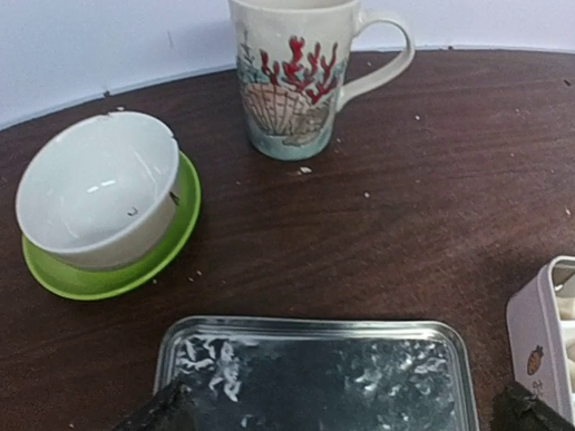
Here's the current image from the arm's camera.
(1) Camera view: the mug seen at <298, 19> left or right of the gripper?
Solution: left
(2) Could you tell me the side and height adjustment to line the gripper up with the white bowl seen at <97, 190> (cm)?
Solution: 18.5 to the left, 0.3 up
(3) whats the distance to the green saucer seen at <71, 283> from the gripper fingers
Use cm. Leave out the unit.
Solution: 21.5
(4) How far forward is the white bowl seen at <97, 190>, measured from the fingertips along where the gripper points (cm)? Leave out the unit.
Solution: 16.2
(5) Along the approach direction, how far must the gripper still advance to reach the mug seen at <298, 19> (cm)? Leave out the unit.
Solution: 17.0
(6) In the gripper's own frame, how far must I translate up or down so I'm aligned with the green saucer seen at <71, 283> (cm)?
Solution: 4.1 down
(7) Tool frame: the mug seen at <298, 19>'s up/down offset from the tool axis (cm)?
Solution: 10.9 up
